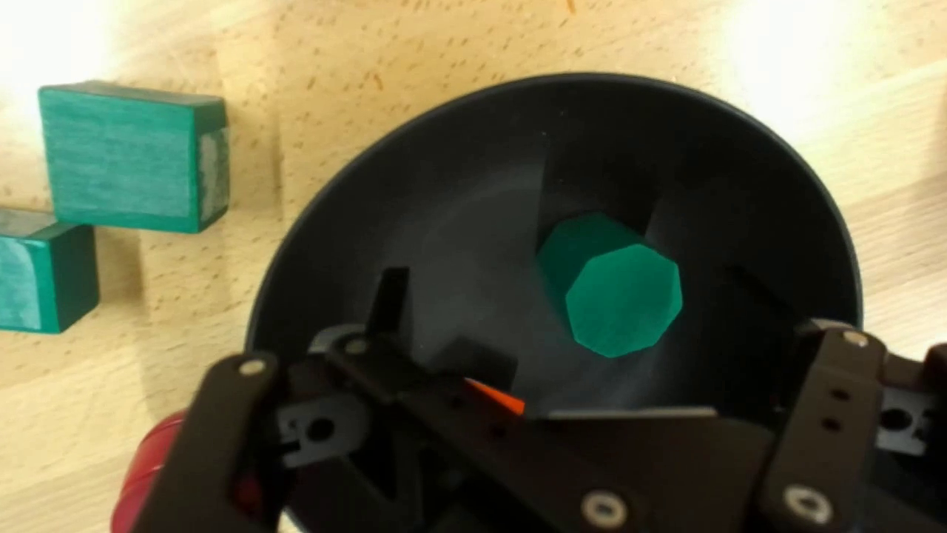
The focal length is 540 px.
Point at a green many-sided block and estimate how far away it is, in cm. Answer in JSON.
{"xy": [612, 280], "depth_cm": 16.5}
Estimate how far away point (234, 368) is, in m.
0.104
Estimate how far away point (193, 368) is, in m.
0.208
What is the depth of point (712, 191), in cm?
16.4
